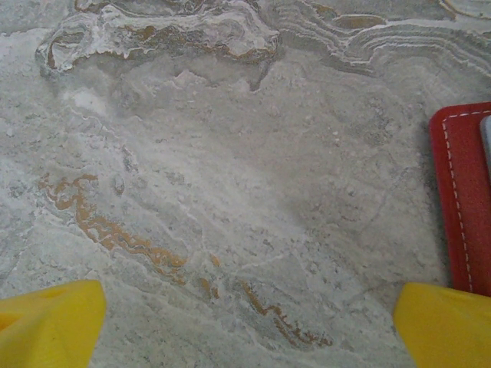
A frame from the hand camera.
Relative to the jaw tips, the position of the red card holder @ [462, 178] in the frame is higher.
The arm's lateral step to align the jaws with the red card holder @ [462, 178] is 6.2 cm right.
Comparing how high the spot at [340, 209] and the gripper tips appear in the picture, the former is higher.
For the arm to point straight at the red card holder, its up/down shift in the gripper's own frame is 3.5 cm up.
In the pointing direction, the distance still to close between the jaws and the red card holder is 1.2 cm.
